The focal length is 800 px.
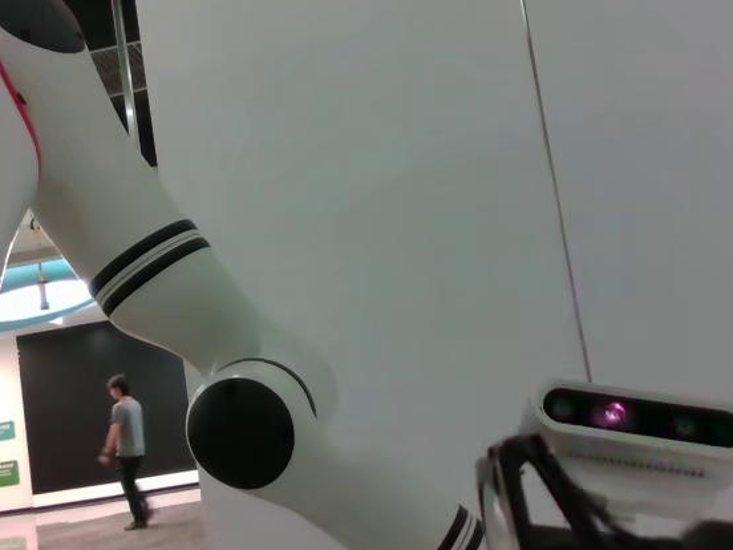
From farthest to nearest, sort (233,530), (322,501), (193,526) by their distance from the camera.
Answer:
(193,526) → (233,530) → (322,501)

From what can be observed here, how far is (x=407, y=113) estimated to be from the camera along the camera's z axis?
77.1cm

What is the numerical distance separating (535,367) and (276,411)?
0.379 metres

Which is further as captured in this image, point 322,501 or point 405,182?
point 405,182

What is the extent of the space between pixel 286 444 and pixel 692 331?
1.514 feet

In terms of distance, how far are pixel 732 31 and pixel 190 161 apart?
0.523 meters

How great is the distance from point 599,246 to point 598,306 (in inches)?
2.16

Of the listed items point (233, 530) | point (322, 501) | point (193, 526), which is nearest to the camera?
point (322, 501)

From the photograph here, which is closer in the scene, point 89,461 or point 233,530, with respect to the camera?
point 233,530

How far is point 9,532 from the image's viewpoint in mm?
4105

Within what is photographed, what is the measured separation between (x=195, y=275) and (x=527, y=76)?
0.435 metres

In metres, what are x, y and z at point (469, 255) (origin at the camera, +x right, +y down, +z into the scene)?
(0.096, -0.018, 0.748)

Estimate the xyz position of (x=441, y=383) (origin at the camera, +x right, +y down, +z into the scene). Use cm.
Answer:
(6.9, 10.0, 73.9)

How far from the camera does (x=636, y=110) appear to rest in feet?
2.469

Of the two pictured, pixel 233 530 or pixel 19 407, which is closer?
pixel 233 530

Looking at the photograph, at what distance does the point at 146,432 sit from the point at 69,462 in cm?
45.2

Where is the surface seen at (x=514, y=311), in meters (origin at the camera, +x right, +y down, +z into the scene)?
(0.136, 0.034, 0.740)

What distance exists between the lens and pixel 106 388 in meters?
4.409

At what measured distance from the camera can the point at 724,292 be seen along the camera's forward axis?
73.1 cm

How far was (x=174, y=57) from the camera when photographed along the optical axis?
0.805 m

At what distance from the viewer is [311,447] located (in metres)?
0.424

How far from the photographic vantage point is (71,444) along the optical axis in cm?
439.5

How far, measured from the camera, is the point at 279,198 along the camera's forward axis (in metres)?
0.770
